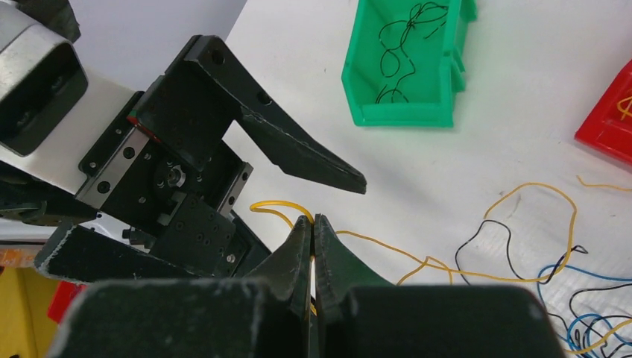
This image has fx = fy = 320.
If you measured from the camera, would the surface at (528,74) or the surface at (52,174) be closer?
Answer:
the surface at (52,174)
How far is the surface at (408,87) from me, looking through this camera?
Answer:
407 mm
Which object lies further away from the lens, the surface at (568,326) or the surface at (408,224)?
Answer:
the surface at (408,224)
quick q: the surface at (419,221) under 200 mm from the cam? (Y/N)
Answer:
N
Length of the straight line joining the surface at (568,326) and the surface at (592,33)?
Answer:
277 mm
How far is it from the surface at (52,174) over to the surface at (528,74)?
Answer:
408 mm
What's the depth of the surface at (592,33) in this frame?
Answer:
312 mm
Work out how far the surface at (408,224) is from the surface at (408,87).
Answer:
173 mm
